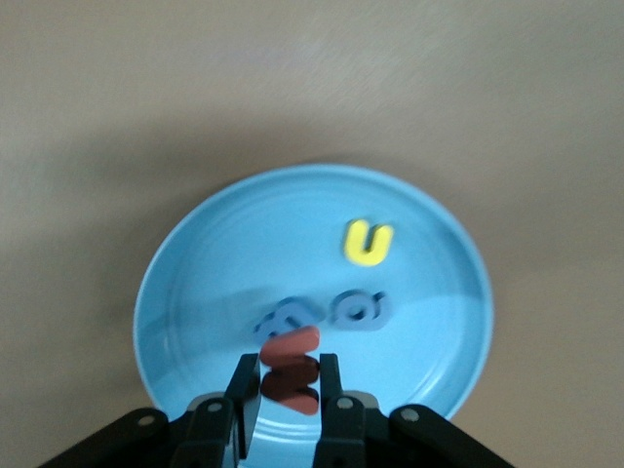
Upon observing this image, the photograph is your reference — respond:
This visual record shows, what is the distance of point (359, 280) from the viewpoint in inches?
8.60

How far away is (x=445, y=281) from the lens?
0.701 ft

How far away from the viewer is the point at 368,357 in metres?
0.232

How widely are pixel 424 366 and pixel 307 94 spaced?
0.568 ft

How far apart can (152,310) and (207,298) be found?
0.096ft

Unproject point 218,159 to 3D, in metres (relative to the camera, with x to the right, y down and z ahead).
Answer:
(-0.050, -0.040, 0.198)

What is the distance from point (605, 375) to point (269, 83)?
28.9 cm

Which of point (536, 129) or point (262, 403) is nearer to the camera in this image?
point (536, 129)

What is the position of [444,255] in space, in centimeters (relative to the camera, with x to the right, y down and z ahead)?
(7.1, 1.1, 20.7)

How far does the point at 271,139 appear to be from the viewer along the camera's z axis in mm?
197

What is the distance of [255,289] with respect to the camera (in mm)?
216

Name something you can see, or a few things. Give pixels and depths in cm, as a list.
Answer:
- red letter [290, 369]: 13.9 cm

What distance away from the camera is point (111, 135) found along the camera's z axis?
0.192 metres

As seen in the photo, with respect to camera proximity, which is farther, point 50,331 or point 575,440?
point 575,440

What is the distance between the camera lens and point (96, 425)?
0.243m

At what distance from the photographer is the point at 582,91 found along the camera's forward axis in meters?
0.199

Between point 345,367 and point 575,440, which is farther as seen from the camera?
point 575,440

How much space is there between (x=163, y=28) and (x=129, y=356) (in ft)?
0.606
